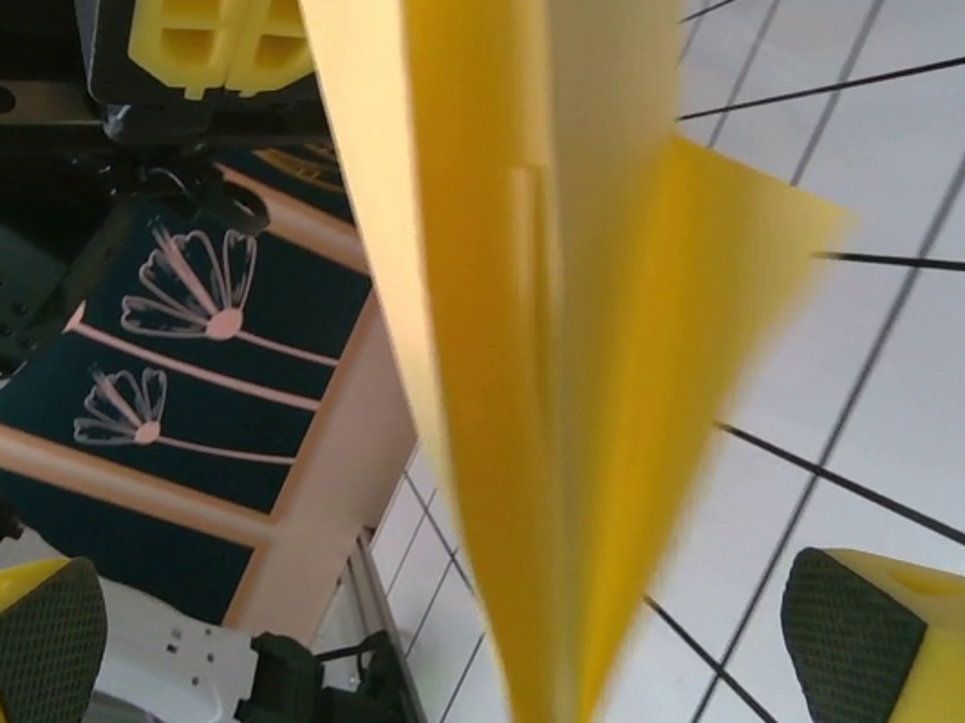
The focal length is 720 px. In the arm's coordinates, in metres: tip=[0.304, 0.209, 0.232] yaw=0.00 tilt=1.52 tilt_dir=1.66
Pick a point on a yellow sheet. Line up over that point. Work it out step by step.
Yellow sheet: pixel (494, 103)
Where the gripper would land: right of the image
Offset right in the image: about 0.053 m (as if seen from straight overhead; perspective puts the point's pixel left of the landing spot)
Offset up in the image: about 0.021 m
Image right, in the arm's axes = (cos(yaw), sin(yaw)) = (cos(0.00), sin(0.00)) = (1.000, 0.000)
Image up, in the arm's axes = (-sin(yaw), cos(yaw)) = (0.000, 1.000)
Move = offset right * image right + offset up * image up = 0.053 * (1.000, 0.000) + 0.021 * (0.000, 1.000) = (0.053, 0.021) m
Goal = tip + move = (0.304, 0.209) + (0.053, 0.021) = (0.357, 0.230) m
Distance to move = sqrt(0.053^2 + 0.021^2) = 0.057 m
Lined up before moving (within 0.02 m)? 0.057 >= 0.02, so no
